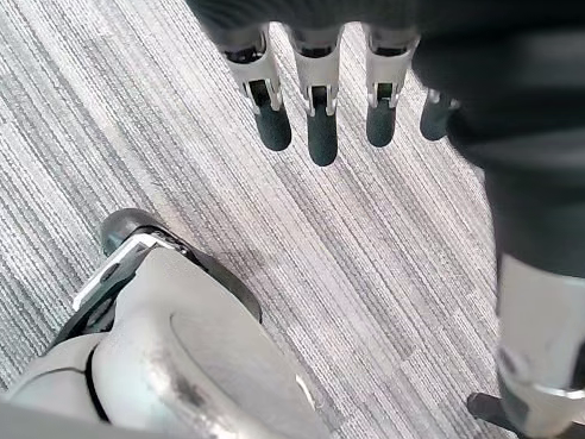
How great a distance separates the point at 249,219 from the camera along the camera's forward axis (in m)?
0.444

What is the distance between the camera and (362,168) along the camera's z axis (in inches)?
19.23

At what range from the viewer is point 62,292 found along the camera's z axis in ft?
1.265

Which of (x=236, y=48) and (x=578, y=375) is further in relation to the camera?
(x=236, y=48)

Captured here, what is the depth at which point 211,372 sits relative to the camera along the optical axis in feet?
0.364

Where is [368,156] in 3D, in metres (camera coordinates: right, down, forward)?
(0.106, -0.088, 0.494)

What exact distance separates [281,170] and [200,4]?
394mm

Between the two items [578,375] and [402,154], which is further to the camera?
[402,154]

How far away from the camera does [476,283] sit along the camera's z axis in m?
0.486

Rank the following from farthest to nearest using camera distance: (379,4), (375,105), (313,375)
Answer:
(313,375) > (375,105) > (379,4)

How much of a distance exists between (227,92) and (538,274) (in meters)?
0.460

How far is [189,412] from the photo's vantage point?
3.82 inches

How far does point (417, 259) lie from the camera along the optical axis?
475 mm

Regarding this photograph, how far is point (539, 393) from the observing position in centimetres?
7.7

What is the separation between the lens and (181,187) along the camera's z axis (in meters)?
0.435

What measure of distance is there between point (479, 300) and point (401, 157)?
0.230m

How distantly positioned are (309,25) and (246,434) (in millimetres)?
102

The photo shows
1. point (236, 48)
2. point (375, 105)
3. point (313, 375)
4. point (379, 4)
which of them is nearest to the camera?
point (379, 4)

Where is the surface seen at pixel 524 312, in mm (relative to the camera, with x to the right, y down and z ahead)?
(49, 20, 72)

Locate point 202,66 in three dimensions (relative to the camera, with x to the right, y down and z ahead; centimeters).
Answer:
(-11.1, -19.2, 47.2)

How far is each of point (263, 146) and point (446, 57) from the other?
1.377ft

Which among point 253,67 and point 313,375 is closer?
point 253,67

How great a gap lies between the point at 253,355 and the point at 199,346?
0.027m
